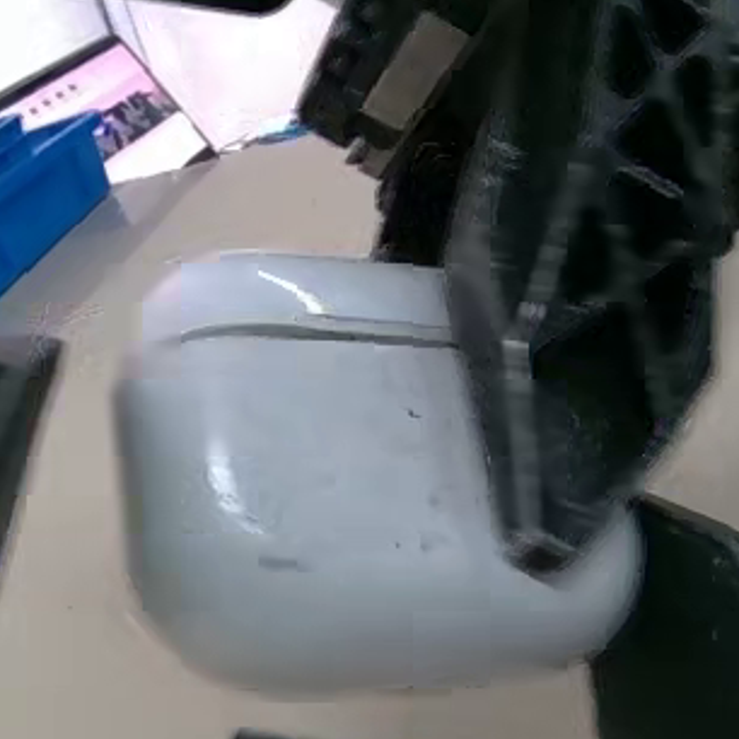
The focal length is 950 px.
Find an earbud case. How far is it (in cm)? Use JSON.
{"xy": [332, 467], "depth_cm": 8.0}
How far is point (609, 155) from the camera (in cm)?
8.6
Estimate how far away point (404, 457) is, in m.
0.082
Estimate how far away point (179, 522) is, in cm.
7.7
